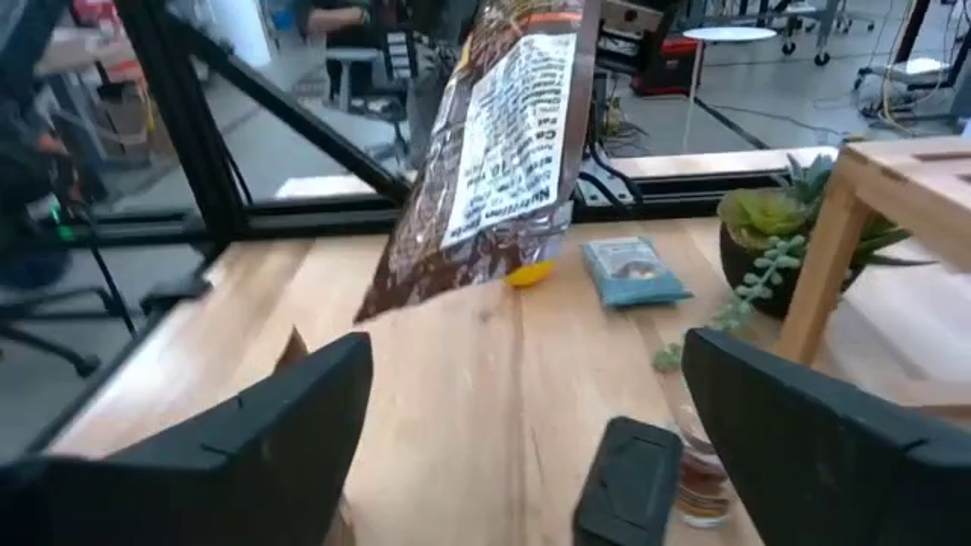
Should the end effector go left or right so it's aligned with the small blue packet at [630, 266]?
right
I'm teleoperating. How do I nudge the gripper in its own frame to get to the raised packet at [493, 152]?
1 centimetre left / 4 centimetres up / 3 centimetres forward
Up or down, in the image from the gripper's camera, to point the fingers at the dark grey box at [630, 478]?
down
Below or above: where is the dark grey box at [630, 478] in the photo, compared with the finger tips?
below
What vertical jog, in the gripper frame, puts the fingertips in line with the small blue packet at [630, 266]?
9 centimetres down
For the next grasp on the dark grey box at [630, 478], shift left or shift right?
right
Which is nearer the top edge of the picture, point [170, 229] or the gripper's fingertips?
point [170, 229]
